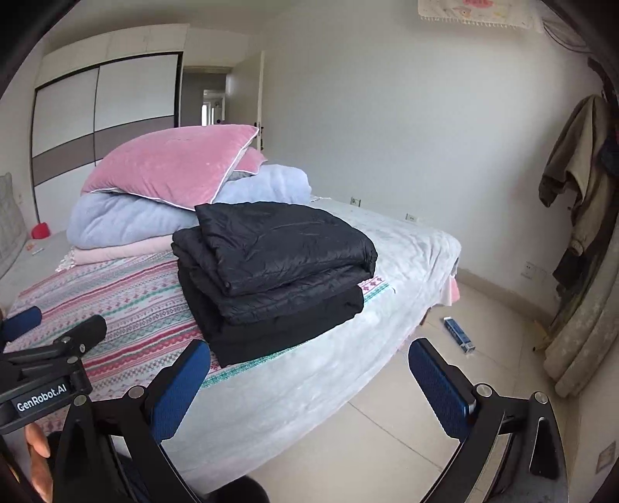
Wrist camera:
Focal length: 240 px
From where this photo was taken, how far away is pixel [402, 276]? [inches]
Depth: 24.4in.
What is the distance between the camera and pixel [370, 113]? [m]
1.483m or so.
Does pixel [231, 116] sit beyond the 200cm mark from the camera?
Yes.
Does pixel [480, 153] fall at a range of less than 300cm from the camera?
Yes.
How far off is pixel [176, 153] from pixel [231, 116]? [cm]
approx 269.2cm
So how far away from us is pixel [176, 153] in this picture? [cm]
Somewhere near 63.3cm.
